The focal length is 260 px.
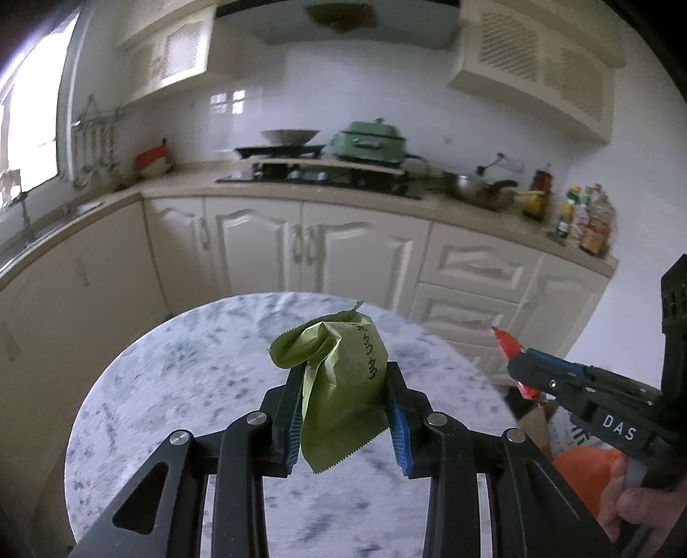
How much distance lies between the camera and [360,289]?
3.181 ft

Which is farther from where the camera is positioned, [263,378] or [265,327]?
[265,327]

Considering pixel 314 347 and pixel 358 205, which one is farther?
pixel 358 205

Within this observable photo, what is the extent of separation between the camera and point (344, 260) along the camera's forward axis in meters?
0.914

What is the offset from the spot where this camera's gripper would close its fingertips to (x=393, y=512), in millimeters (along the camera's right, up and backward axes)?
(44, -155, -64)

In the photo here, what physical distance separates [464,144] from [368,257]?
31.64 inches

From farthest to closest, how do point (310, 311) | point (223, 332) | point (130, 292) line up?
point (130, 292)
point (310, 311)
point (223, 332)

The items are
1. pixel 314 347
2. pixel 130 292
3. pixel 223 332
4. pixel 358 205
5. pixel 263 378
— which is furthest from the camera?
pixel 130 292

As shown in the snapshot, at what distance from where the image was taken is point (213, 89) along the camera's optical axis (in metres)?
1.071

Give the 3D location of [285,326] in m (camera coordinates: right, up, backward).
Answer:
(-0.088, -0.032, -0.396)

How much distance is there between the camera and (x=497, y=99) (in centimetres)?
84.9

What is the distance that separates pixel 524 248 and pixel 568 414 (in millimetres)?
648

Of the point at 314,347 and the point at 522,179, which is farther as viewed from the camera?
the point at 522,179

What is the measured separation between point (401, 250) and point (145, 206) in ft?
3.643

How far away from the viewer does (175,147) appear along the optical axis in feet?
4.257

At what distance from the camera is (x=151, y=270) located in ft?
3.624

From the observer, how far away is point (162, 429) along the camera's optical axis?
232mm

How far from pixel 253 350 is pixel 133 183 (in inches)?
60.72

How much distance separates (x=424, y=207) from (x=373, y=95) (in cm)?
75.1

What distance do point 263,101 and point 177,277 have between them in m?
1.010

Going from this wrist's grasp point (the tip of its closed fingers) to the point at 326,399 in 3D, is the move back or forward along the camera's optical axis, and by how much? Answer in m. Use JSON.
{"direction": "back", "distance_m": 0.037}

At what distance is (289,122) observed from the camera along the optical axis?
45.62 inches

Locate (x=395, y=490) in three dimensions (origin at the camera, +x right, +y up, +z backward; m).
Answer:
(0.047, -0.176, -0.214)

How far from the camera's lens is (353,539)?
0.172 metres

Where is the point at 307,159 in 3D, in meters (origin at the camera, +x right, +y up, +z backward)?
(-0.132, 0.511, -0.861)

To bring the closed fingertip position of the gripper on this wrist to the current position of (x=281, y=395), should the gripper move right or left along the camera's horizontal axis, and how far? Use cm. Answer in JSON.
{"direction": "left", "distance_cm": 2.2}

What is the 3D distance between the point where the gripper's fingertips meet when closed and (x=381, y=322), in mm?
301
